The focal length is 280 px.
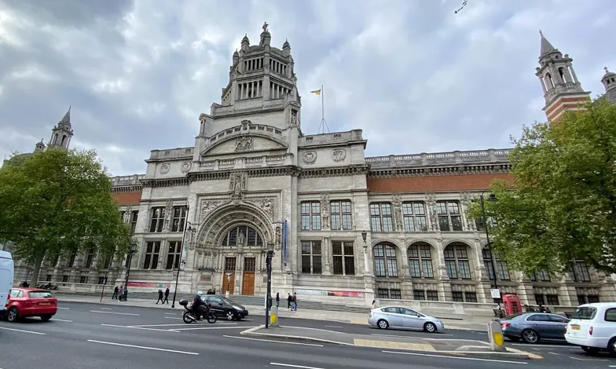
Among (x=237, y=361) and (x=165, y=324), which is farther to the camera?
(x=165, y=324)

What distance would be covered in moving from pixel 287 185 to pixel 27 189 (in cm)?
2566

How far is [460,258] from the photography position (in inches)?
1144

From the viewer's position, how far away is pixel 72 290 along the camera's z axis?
32.0 meters

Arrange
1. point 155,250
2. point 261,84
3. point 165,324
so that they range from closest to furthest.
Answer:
point 165,324 → point 155,250 → point 261,84

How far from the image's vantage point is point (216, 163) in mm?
34845

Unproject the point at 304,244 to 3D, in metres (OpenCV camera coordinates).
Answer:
(-0.40, 6.69, 31.14)

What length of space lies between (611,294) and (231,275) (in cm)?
3693

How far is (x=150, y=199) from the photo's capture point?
36.6 metres

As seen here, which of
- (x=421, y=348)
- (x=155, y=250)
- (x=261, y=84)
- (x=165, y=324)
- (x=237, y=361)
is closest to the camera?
(x=237, y=361)

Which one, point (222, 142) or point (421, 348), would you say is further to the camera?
point (222, 142)

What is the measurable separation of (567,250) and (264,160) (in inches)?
1088

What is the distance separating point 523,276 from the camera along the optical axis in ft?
86.6

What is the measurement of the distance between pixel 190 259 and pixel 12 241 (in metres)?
17.9

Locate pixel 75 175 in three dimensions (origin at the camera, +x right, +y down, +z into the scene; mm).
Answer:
(-25792, -1015, 31154)

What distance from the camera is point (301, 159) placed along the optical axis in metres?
34.0

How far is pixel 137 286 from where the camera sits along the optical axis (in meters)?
32.1

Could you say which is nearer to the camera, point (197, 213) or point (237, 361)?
point (237, 361)

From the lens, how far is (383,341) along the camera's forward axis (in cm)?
1164

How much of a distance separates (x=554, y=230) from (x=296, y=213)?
22006 millimetres

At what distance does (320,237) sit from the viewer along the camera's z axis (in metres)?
30.7

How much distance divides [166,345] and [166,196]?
30.8m

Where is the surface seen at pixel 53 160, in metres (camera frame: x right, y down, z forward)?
(-27.77, -2.62, 30.56)
